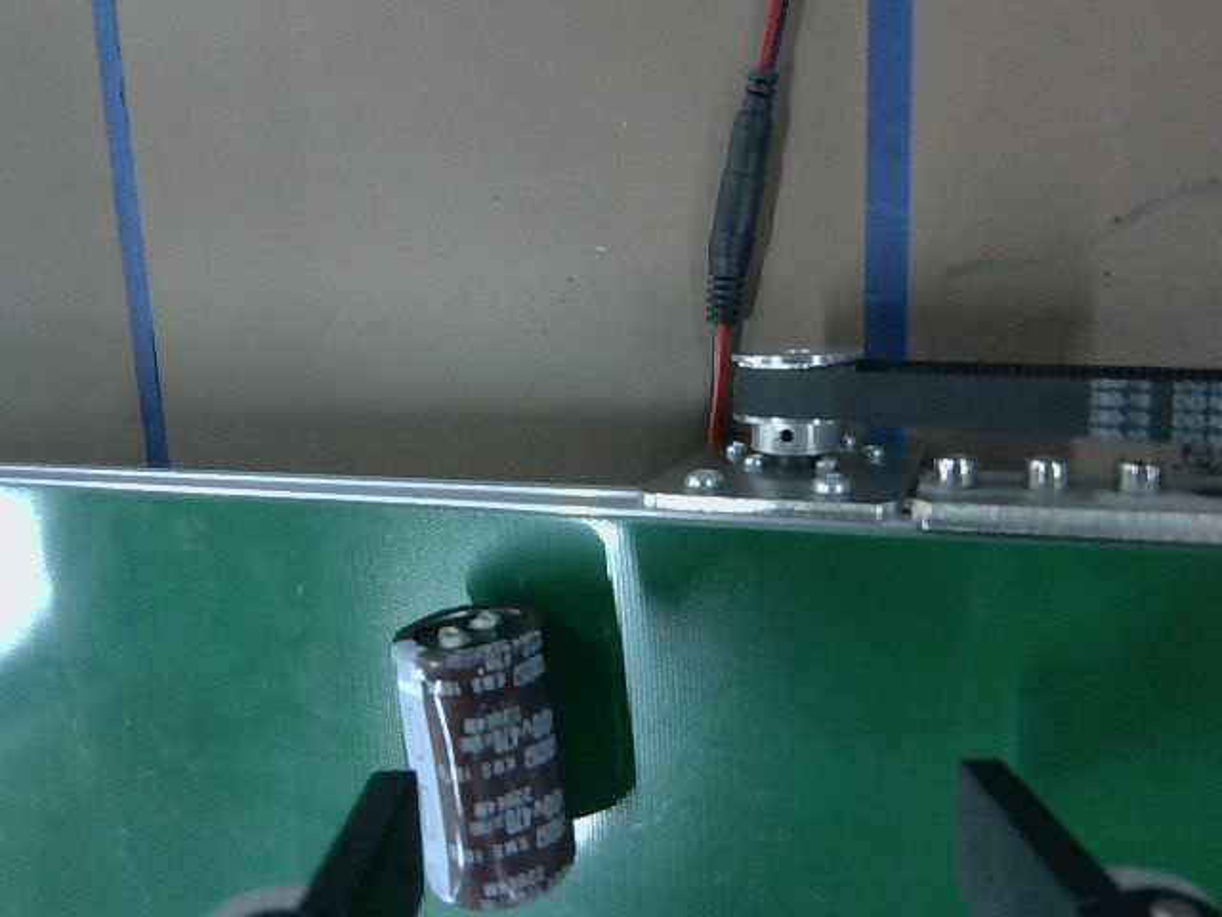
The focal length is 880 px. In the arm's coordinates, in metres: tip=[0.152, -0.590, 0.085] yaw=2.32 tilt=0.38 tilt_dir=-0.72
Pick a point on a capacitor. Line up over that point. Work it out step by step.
Capacitor: pixel (468, 663)
Where the gripper would land: (711, 739)
Gap right in the image ≈ -0.040 m
Gap up in the image ≈ 0.020 m
Image right, in the arm's axes = (cos(yaw), sin(yaw)) = (cos(2.32), sin(2.32)) = (-0.681, 0.732)
Image up, in the arm's axes = (-sin(yaw), cos(yaw)) = (-0.732, -0.681)
Move = gap right * image right + gap up * image up = -0.040 * (-0.681, 0.732) + 0.020 * (-0.732, -0.681) = (0.013, -0.043) m
New position = tip + move = (0.152, -0.590) + (0.013, -0.043) = (0.165, -0.633) m
Distance to move = sqrt(0.013^2 + (-0.043)^2) = 0.045 m
Lined up before the move (within 0.02 m)? 0.045 >= 0.02, so no
